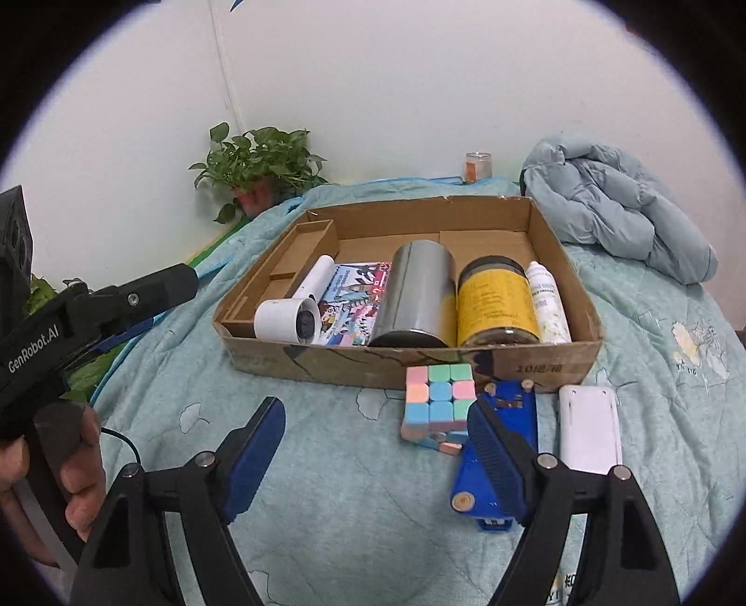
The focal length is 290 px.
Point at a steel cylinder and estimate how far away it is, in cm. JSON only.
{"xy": [415, 294], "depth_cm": 29.4}
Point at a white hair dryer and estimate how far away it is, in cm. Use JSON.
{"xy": [289, 322], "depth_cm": 30.1}
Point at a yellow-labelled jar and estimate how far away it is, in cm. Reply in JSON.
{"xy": [497, 303], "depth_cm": 25.7}
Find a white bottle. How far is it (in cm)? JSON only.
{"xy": [550, 303], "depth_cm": 29.2}
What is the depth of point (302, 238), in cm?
54.5
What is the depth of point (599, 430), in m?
0.203
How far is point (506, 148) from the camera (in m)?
0.823
